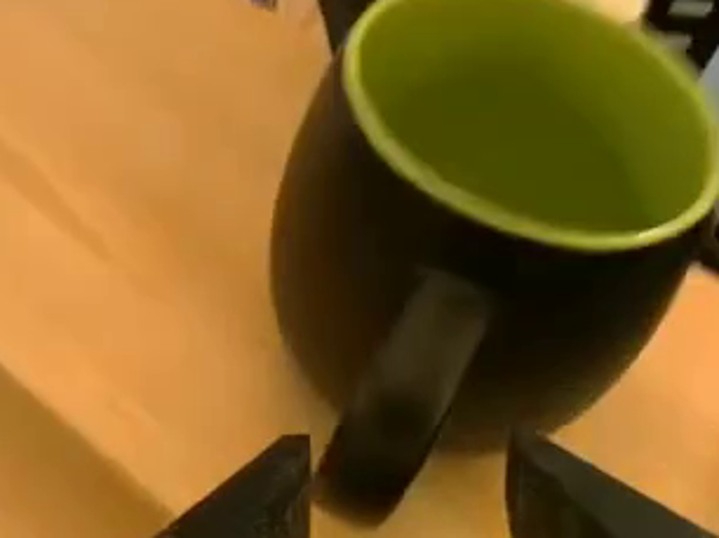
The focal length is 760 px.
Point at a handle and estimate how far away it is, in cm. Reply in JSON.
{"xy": [393, 417], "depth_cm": 14.2}
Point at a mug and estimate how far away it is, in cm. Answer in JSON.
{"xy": [520, 271], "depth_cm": 15.0}
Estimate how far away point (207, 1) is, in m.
0.34
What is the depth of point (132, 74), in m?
0.30
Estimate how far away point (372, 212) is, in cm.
15.8
